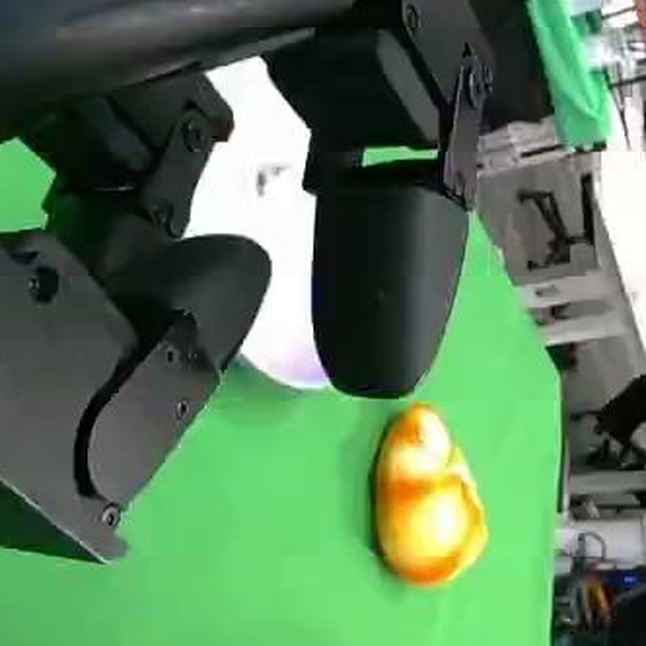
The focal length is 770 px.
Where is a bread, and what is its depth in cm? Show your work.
Pixel: (425, 491)
Opposite edges: (389, 424), (450, 578)
Size in the image = √((450 − 389)² + (578 − 424)²) = 166 px
Real size ≈ 9.6 cm
Distance from the camera = focal length × real size / size in the image = 770 × 9.6 / 166 = 44.5 cm
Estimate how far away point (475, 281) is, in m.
0.699
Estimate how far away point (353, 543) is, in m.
0.416
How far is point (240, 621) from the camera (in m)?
0.323
